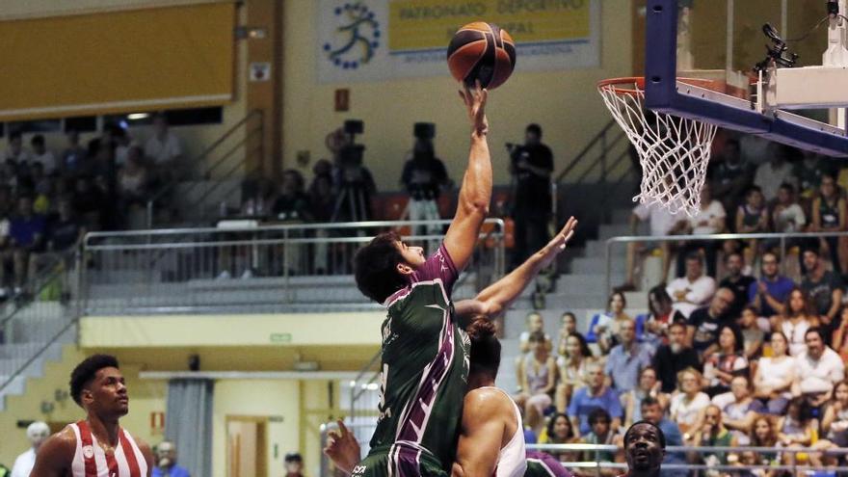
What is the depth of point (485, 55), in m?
6.031
